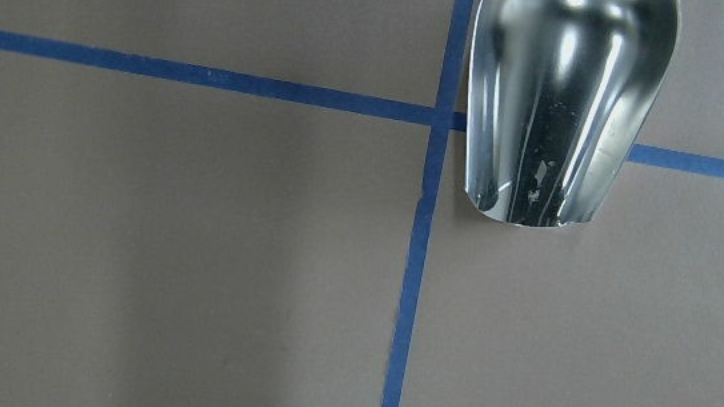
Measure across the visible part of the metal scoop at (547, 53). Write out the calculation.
Actual size: about 9.2 cm
Endpoints: (474, 45), (666, 68)
Apparent size = sqrt((666 - 474)^2 + (68 - 45)^2) = 193 px
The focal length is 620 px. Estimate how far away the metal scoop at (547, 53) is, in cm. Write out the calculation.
Depth = focal length * actual size / apparent size = 620 * 9.2 / 193 = 29.6 cm
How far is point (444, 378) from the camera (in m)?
0.34
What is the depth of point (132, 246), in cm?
33.1
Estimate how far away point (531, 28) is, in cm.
29.7
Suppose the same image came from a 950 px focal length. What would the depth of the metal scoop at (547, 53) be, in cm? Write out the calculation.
Depth = focal length * actual size / apparent size = 950 * 9.2 / 193 = 45.3 cm
